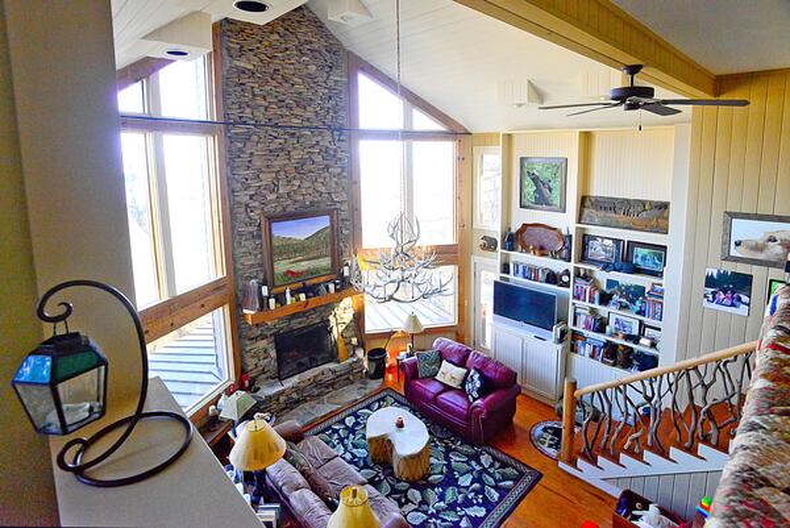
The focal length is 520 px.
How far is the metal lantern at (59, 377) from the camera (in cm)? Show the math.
Opposite edges: (63, 332), (63, 436)
Actual size ≈ 19.3 cm
Apparent size = 436 − 332 = 104 px
Depth = focal length × actual size ÷ apparent size = 520 × 19.3 ÷ 104 = 96.5 cm
